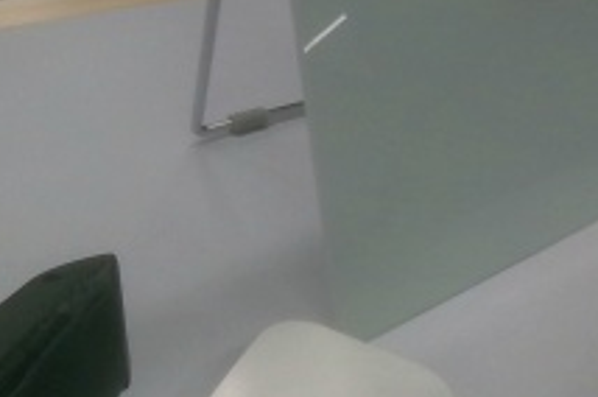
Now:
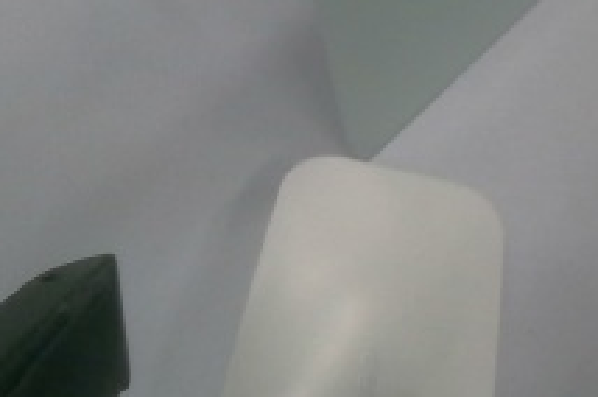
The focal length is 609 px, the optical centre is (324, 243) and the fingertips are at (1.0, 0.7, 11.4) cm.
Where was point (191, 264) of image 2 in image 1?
out of view
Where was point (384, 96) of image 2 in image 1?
[374, 291]
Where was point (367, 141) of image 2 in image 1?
[353, 328]
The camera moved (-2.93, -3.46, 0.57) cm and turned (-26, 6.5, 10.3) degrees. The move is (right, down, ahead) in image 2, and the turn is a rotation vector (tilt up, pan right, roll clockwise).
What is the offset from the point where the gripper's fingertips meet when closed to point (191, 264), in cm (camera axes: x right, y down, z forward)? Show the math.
Same point in image 1: out of view, so can't triangulate
Depth by eye ≈ 18.1 cm
Right of the camera = (x - centre x) · depth / focal length = (191 - 324) · 18.1 / 609 = -4.0 cm
Down from the camera = (y - centre y) · depth / focal length = (264 - 243) · 18.1 / 609 = 0.6 cm
Offset = (right, down, depth) - fingertips = (-4.0, 0.6, 18.1) - (1.0, 0.7, 11.4) = (-5.0, -0.1, 6.7) cm
Between the fingers? no
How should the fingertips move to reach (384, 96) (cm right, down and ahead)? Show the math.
Same point in image 1: (374, 291)
Lens distortion: small
With the camera's turn undone = (374, 291) rotated by (26, -6.5, -10.3) degrees = (287, 1)
Parallax in x = 287 - 384 = -97 px
Pixels from centre = 287 - 324 = -37 px
Depth = (focal length · move right - pixels from centre · move ahead) / parallax = (609 · (-2.93) - (-37) · 0.57) / (-97) = (-1784.37 - (-21.09)) / (-97) = -1763.28 / (-97) = 18.2 cm
Right of the camera = (x - centre x) · depth / focal length = (384 - 324) · 18.2 / 609 = 1.8 cm
Down from the camera = (y - centre y) · depth / focal length = (96 - 243) · 18.2 / 609 = -4.4 cm
Offset = (right, down, depth) - fingertips = (1.8, -4.4, 18.2) - (1.0, 0.7, 11.4) = (0.8, -5.1, 6.8) cm
Between the fingers? no
